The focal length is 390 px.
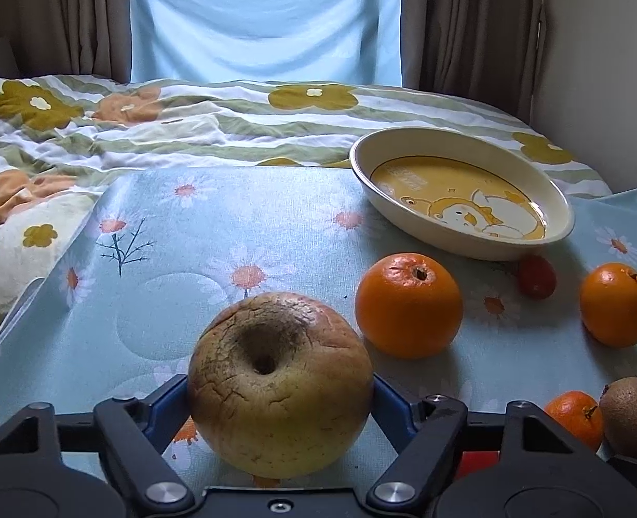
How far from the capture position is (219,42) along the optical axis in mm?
1390

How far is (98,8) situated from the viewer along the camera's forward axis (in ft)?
3.604

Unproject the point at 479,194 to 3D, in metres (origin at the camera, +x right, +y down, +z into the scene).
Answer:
(0.151, -0.062, 0.337)

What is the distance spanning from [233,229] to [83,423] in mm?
216

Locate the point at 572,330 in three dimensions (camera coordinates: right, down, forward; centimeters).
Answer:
(17.8, 4.4, 22.3)

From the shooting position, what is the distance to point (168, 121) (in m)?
0.986

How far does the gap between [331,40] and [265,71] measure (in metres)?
0.307

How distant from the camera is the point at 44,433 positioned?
0.066 metres

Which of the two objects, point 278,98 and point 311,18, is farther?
point 311,18

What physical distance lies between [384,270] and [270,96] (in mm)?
1032

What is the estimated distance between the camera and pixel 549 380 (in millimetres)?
192

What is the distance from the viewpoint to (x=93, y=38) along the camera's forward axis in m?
1.181

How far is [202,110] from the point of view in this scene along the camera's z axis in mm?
993

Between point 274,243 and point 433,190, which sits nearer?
point 274,243

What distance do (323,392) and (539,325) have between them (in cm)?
18.3

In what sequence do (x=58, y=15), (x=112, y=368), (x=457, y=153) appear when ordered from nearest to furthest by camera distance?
1. (x=112, y=368)
2. (x=457, y=153)
3. (x=58, y=15)

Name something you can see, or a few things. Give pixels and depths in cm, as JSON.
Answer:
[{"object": "floral quilt", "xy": [183, 115], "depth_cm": 99.2}, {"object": "yellowish apple", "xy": [280, 384], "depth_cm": 11.5}, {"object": "blue daisy cloth", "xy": [162, 266], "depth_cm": 24.9}]

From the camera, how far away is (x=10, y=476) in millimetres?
47
